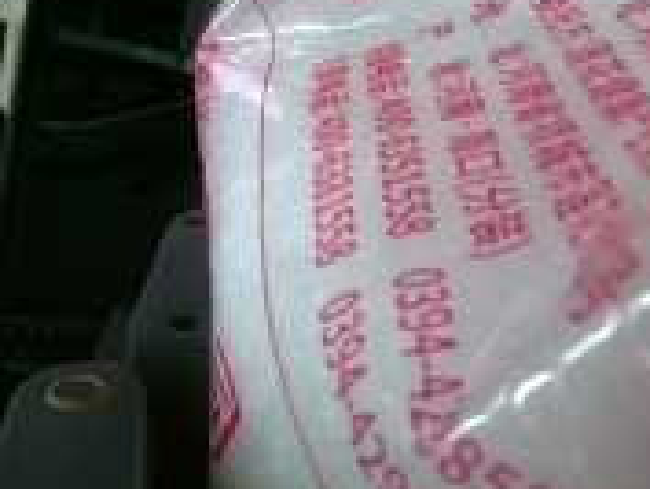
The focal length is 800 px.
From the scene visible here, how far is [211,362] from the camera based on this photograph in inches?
3.38

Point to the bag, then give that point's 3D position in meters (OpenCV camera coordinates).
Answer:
(560, 251), at (0.021, 0.001, 0.073)

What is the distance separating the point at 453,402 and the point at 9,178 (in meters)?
1.212

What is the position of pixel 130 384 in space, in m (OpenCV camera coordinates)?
(-0.020, 0.015, 0.083)

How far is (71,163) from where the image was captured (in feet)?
6.243

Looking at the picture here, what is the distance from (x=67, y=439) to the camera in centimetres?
7.2

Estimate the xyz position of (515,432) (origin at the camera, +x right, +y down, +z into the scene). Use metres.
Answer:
(0.016, 0.015, 0.065)

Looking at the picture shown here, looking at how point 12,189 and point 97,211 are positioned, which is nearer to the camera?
point 12,189

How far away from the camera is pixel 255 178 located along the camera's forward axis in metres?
0.089

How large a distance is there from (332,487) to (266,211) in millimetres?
30

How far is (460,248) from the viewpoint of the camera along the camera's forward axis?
0.252 ft

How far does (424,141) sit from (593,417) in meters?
0.035

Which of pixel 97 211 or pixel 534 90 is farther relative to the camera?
pixel 97 211

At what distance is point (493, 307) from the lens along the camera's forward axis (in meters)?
0.072

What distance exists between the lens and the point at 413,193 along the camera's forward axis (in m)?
0.082

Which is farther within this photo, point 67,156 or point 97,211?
point 67,156

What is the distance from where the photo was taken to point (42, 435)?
72 mm
